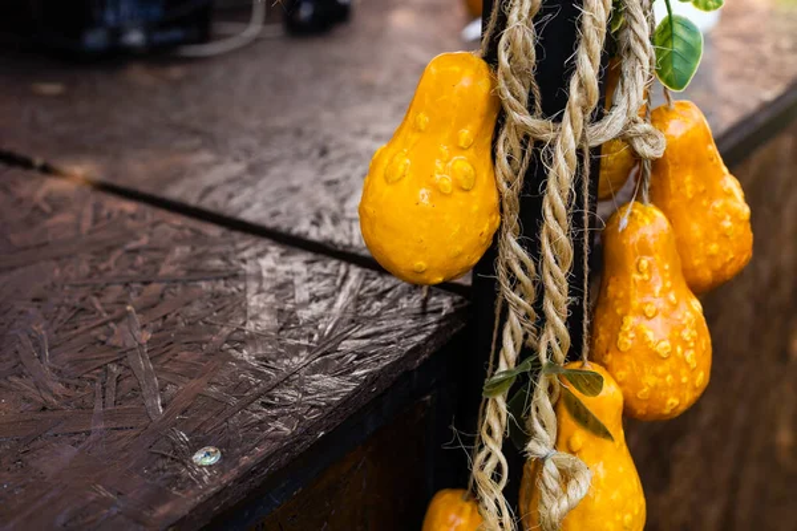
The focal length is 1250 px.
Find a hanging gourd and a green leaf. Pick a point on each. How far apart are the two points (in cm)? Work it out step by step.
Hanging gourd: pixel (437, 177), depth: about 55.6 cm
Green leaf: pixel (676, 51), depth: about 58.5 cm
Offset across the image: about 12.8 cm
Depth offset = 58.5 - 55.6 = 2.9 cm
Total distance = sqrt(offset across the image^2 + depth offset^2) = sqrt(12.8^2 + 2.9^2) = 13.1 cm
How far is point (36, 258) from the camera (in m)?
0.759
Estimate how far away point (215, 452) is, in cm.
56.4
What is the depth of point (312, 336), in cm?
66.1
